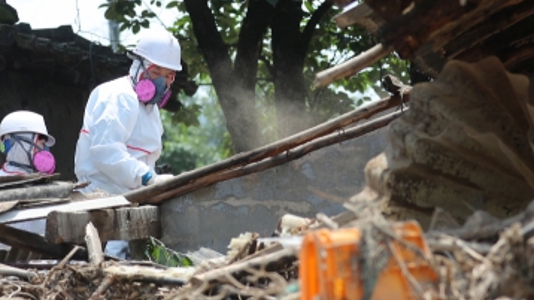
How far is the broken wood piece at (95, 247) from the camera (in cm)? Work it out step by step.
Opposite edges: (89, 222), (98, 267)
Physical size ≈ 27.5 cm
Size in the image = √((98 − 89)² + (267 − 222)²) = 46 px
Focal length ≈ 1210 px
Depth = focal length × physical size / size in the image = 1210 × 27.5 / 46 = 723.4 cm
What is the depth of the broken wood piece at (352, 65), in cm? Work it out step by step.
Opposite edges: (312, 85), (392, 46)
Physical size ≈ 38.7 cm
Size in the image = √((392 − 312)² + (85 − 46)²) = 89 px
Depth = focal length × physical size / size in the image = 1210 × 38.7 / 89 = 526.1 cm
